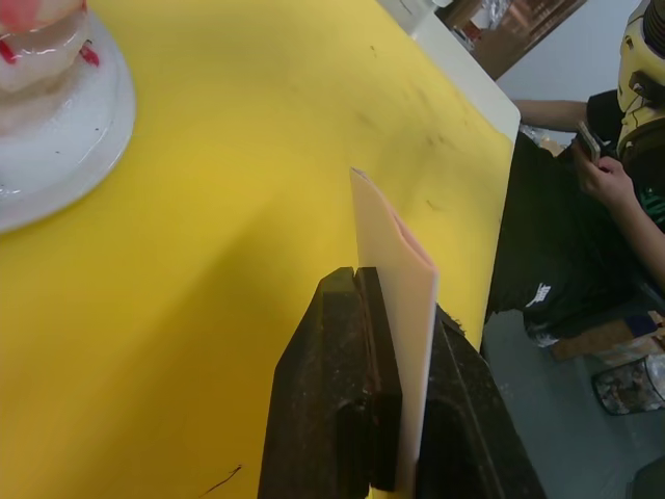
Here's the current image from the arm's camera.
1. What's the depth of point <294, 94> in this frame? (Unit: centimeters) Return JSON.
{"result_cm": 19}
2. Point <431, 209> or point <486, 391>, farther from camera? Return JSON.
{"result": "point <431, 209>"}
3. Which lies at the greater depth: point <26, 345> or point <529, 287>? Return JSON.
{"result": "point <529, 287>"}
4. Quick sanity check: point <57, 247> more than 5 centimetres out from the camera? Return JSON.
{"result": true}
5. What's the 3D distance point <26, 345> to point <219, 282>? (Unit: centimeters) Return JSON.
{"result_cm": 5}
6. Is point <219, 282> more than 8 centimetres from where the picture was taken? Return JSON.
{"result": true}
